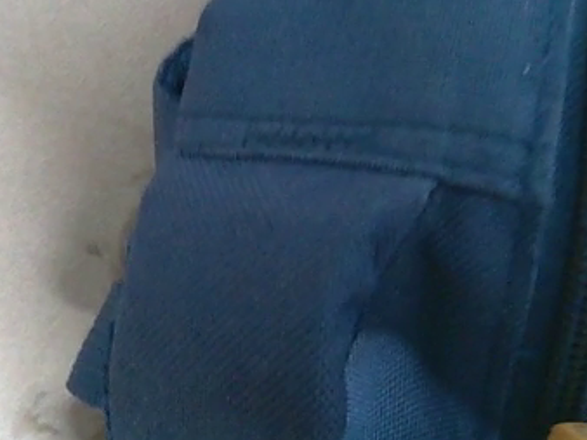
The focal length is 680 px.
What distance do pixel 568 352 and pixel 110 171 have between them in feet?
0.377

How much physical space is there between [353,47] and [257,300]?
4.2 centimetres

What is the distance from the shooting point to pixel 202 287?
99 millimetres

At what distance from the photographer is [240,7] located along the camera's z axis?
114 mm

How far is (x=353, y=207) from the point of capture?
0.317 ft

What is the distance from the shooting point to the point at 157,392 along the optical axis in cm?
9.8

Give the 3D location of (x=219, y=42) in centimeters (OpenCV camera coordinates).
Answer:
(-1.2, -3.0, 11.3)

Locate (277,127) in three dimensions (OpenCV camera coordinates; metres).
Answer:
(-0.003, -0.014, 0.105)

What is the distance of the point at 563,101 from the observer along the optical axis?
0.100 metres

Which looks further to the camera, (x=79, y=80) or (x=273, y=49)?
(x=79, y=80)

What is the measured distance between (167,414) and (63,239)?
78 millimetres

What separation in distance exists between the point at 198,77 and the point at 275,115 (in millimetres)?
16

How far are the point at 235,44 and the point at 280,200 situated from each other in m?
0.030

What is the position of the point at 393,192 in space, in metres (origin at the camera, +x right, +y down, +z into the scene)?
(0.014, -0.004, 0.097)

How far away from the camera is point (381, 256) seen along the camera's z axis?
95mm

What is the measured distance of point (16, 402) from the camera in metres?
0.158

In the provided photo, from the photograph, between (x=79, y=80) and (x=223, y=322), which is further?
(x=79, y=80)

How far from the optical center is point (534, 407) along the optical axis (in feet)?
0.324

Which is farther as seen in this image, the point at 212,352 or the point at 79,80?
the point at 79,80

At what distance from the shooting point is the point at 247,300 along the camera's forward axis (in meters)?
0.096
